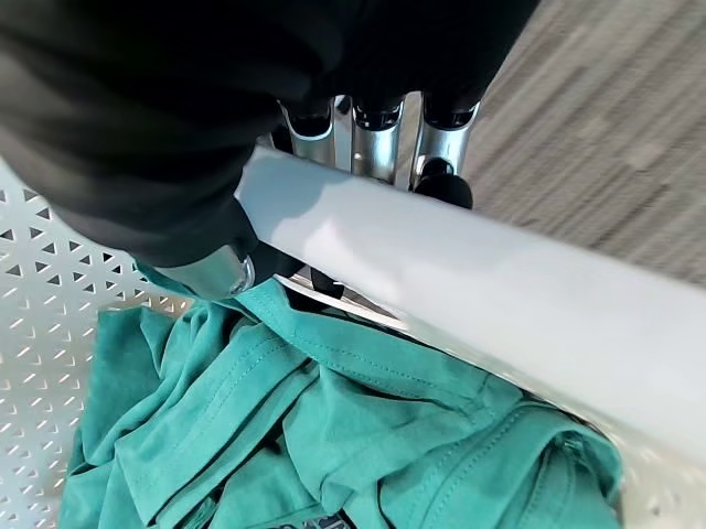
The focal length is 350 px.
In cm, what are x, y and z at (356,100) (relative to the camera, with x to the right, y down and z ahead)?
(0.5, -4.7, 9.0)

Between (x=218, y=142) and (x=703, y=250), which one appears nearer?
(x=218, y=142)

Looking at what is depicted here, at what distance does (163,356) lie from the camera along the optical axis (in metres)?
0.220

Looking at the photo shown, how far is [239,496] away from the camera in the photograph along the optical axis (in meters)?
0.150

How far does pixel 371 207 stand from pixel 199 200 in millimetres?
42

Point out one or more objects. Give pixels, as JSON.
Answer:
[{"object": "teal clothes", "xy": [276, 431]}]

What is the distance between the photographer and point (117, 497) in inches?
6.44

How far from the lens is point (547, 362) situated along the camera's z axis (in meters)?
0.075

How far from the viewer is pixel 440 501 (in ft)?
0.401

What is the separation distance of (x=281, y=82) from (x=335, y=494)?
0.137 m

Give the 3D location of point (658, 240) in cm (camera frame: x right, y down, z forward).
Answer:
(55.1, -6.9, 59.7)

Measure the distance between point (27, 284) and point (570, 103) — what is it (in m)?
0.943

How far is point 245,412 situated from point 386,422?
0.063 metres

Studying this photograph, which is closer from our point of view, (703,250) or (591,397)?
(591,397)

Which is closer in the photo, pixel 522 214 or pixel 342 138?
pixel 342 138

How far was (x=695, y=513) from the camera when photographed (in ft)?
0.363

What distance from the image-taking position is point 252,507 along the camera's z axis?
148 mm

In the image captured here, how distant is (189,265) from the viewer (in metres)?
0.096
